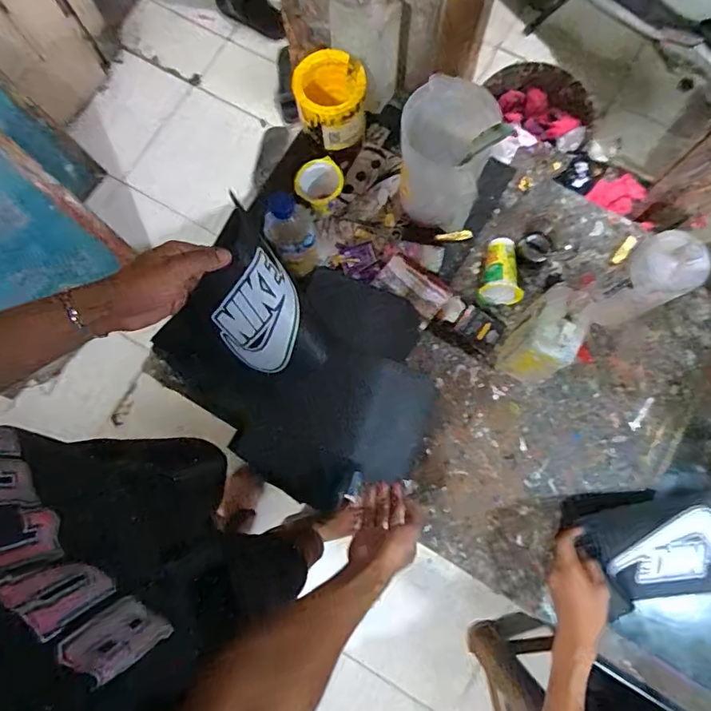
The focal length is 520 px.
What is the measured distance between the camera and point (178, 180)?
1536 mm

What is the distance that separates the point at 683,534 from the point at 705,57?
1230 millimetres

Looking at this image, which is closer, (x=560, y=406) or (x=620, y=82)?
(x=560, y=406)

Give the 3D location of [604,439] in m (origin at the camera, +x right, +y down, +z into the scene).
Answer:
(0.394, 0.133, 0.816)

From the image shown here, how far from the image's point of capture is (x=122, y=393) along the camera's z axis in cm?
139.4

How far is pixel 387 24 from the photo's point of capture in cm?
75.9

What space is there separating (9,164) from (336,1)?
846 mm

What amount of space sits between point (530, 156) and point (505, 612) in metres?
1.086

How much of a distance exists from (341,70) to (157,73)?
1.041 meters

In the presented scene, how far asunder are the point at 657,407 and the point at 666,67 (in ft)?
3.690

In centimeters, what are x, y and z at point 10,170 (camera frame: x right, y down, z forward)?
(-76.7, -41.1, 114.6)

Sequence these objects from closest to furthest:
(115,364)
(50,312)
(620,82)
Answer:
(50,312), (115,364), (620,82)

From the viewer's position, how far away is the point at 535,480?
0.802m

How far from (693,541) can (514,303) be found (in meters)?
0.447

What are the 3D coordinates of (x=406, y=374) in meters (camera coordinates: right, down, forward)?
(0.082, 0.030, 0.829)

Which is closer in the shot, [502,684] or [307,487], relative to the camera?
[307,487]

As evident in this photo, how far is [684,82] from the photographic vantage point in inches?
55.79

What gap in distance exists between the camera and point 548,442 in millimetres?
815

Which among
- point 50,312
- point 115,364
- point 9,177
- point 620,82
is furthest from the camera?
point 620,82

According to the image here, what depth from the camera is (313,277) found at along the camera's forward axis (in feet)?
2.678

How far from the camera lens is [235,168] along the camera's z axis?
1.561 m

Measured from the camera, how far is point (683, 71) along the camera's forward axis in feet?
4.580

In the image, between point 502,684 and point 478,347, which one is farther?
point 502,684
